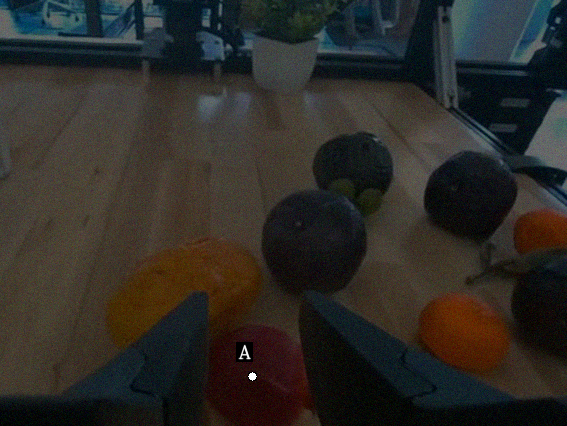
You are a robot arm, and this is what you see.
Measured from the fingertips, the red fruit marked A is 3.0 inches away.
